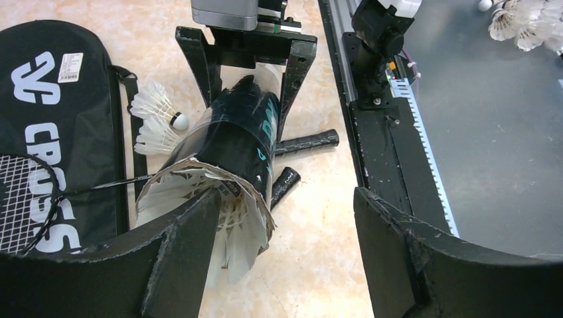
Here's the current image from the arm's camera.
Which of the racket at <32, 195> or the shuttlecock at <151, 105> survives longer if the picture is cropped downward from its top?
The racket.

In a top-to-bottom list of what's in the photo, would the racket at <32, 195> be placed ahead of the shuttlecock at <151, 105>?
No.

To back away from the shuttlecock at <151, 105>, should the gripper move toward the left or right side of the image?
Right.

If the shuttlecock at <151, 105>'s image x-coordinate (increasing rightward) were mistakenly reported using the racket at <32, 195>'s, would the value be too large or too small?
Too small.

